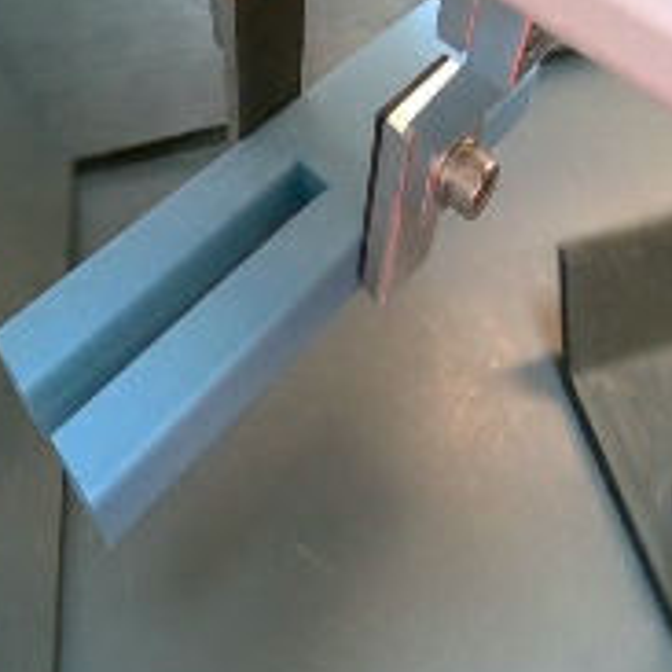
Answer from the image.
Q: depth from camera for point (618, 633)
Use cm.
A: 20.6
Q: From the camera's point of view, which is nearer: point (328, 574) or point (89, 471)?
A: point (89, 471)
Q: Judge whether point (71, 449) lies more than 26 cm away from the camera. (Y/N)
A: N
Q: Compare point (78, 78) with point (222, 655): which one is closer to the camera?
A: point (222, 655)
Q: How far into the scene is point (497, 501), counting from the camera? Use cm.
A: 22.5
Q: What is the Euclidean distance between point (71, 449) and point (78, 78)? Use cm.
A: 22.8
